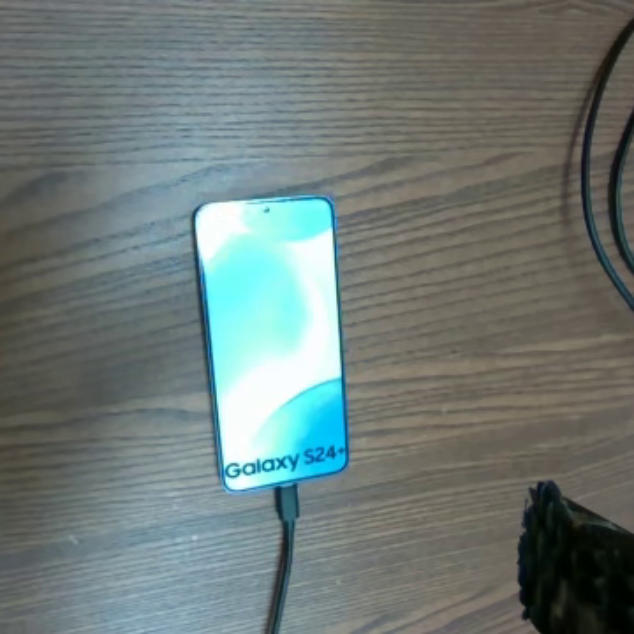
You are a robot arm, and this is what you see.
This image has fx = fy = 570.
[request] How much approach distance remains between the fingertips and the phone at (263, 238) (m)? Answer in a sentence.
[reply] Depth-wise, along the approach, the phone at (263, 238) lies in front of the fingers by 0.217 m.
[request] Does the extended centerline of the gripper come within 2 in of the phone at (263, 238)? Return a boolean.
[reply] true
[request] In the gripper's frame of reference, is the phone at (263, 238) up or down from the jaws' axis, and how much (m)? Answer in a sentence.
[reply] For the arm to point straight at the phone at (263, 238), its up/down shift in the gripper frame is 0.023 m down.
